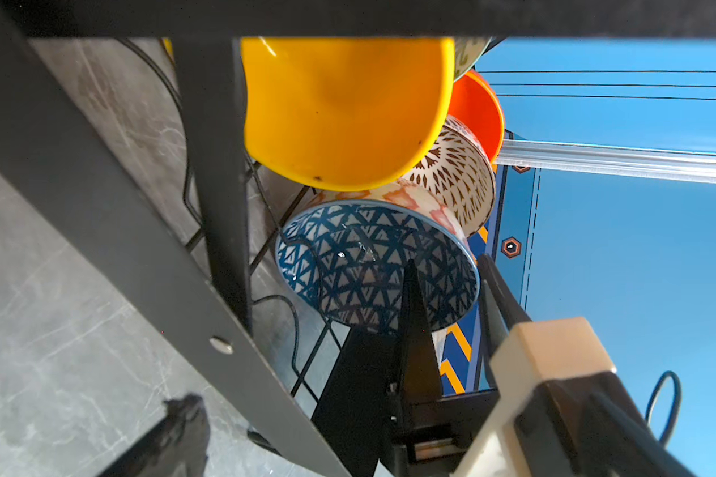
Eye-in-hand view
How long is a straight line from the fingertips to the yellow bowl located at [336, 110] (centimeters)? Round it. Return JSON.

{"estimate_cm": 11}

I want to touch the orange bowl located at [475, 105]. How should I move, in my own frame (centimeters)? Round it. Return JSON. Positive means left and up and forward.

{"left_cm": -7, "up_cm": 1, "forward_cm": 25}

